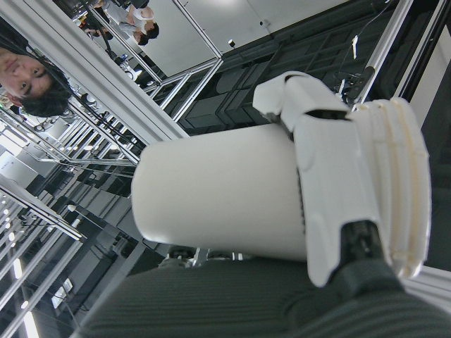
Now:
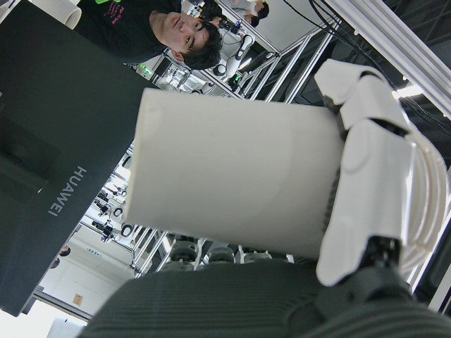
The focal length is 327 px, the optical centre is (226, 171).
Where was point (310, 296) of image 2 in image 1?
on the gripper
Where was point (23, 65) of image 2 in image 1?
out of view
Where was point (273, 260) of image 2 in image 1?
on the gripper
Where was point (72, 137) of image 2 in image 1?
out of view
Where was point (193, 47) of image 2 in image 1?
[30, 94]
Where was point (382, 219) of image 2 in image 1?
moved
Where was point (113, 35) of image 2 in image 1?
out of view
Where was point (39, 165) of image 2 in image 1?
out of view
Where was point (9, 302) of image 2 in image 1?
out of view
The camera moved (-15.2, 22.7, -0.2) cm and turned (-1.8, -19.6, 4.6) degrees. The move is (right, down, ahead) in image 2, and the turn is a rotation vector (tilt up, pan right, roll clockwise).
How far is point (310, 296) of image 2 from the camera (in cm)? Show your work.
Same point in image 1: it moves with the camera, so can't triangulate
Depth ≈ 8.8 cm
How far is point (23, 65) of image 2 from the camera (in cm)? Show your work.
Same point in image 1: out of view, so can't triangulate
Depth ≈ 60.1 cm
